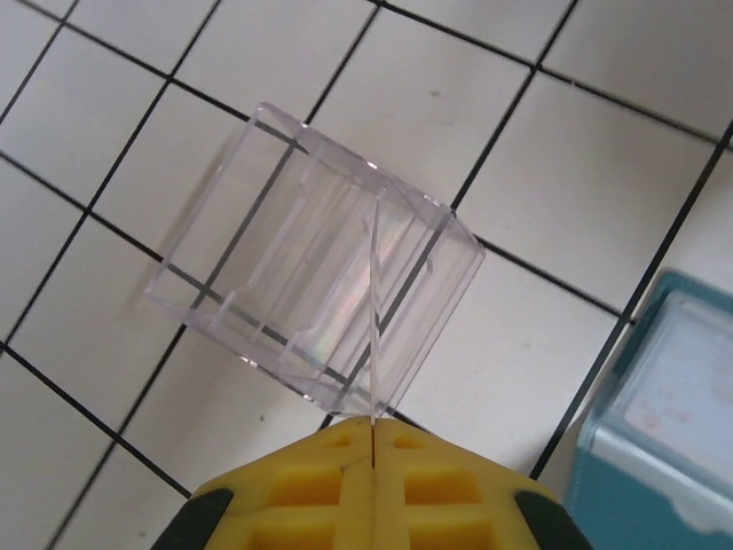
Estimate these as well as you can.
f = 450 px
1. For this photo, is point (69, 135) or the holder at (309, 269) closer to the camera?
the holder at (309, 269)
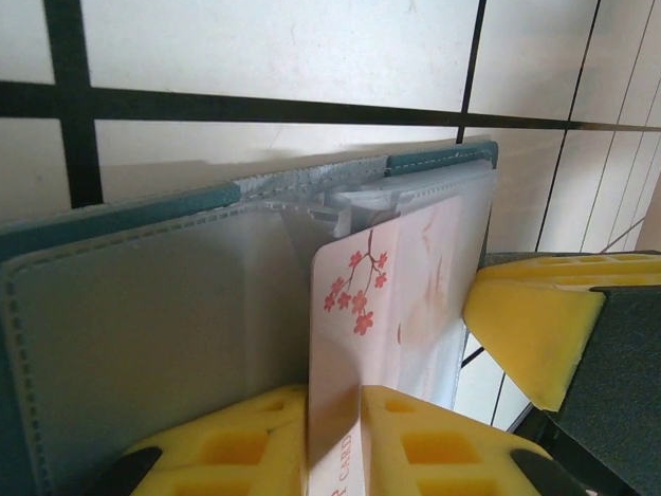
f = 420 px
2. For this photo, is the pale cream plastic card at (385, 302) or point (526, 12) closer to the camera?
the pale cream plastic card at (385, 302)
